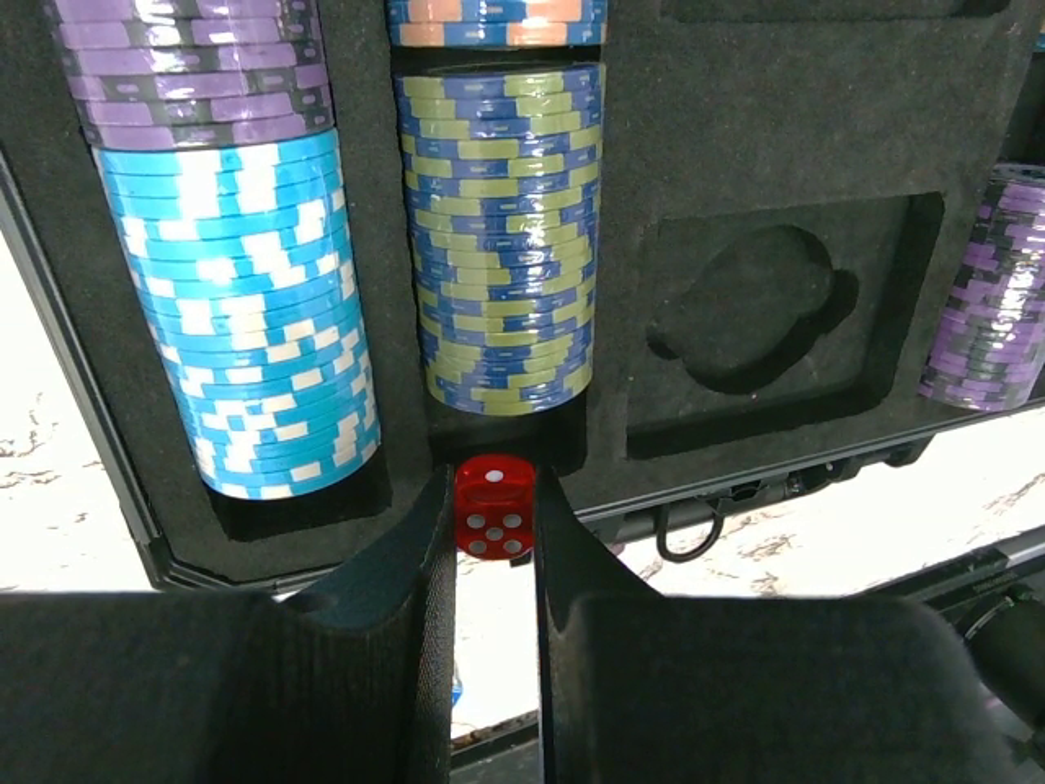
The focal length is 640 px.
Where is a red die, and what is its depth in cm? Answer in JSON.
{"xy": [493, 512], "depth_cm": 13.6}
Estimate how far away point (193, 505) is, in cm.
14.4
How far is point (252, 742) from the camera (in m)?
0.044
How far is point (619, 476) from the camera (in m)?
0.180
